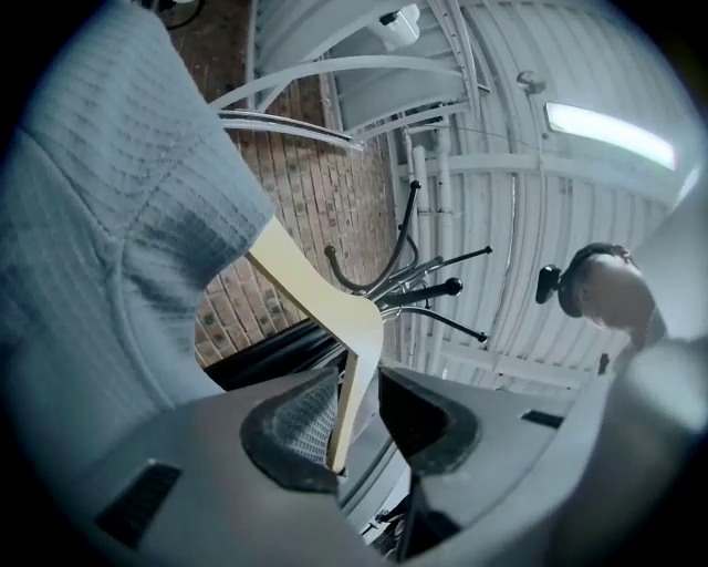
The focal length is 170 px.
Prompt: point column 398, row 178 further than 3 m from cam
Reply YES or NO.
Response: NO

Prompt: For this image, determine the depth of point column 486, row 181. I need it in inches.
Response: Point column 486, row 181 sits about 41.2 in away.

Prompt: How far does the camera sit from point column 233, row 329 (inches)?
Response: That's 20.2 in.

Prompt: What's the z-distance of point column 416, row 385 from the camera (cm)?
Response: 7.9 cm.

